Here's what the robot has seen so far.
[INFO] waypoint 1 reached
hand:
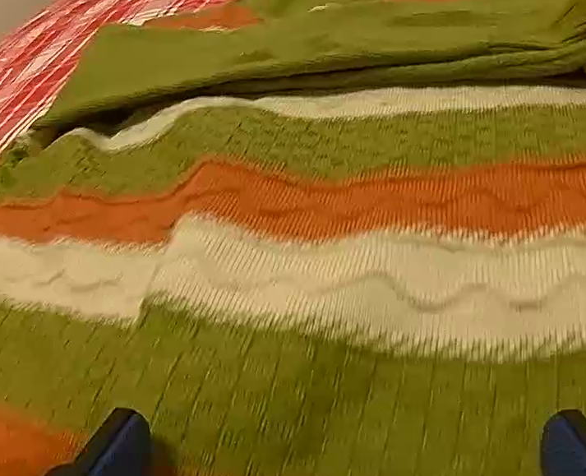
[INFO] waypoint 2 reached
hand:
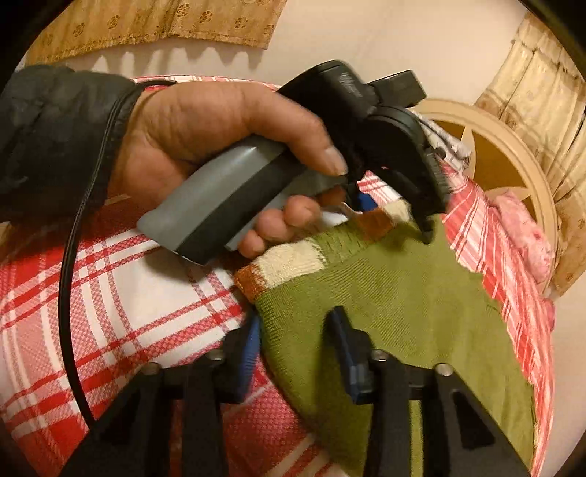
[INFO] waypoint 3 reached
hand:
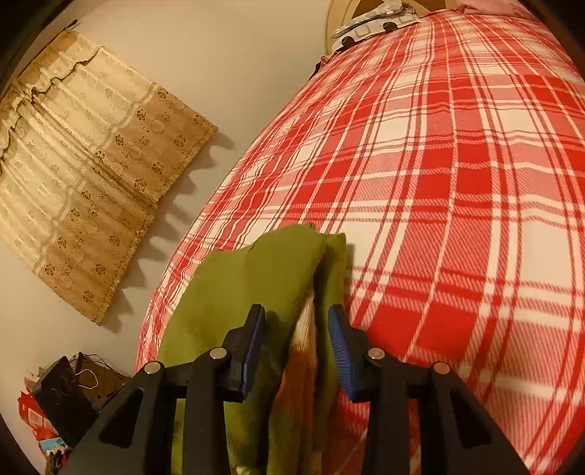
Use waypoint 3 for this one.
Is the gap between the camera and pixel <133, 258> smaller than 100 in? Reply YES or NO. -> YES.
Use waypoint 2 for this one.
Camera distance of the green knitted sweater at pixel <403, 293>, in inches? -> About 5.7 in.
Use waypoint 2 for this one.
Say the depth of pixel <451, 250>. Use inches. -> About 9.1 in.
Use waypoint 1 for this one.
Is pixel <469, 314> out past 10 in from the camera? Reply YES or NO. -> NO.
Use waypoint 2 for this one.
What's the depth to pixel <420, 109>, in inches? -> About 49.0 in.
